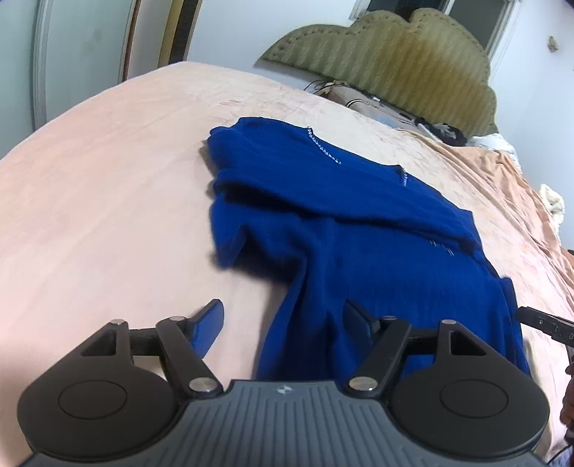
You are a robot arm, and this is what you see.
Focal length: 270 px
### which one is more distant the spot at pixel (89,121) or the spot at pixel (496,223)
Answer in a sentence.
The spot at pixel (496,223) is the more distant one.

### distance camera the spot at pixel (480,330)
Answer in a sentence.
It's about 211 millimeters away.

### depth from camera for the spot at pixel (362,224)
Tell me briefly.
282 millimeters or so.

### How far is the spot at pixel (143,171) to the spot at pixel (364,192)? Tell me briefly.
Approximately 248 millimeters.

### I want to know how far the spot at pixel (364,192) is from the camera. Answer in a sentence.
The camera is 322 millimeters from the spot at pixel (364,192).

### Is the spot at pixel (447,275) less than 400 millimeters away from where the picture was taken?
yep

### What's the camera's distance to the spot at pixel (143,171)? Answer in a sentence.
The depth is 233 millimeters.

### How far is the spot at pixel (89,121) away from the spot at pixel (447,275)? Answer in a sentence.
My estimate is 469 millimeters.

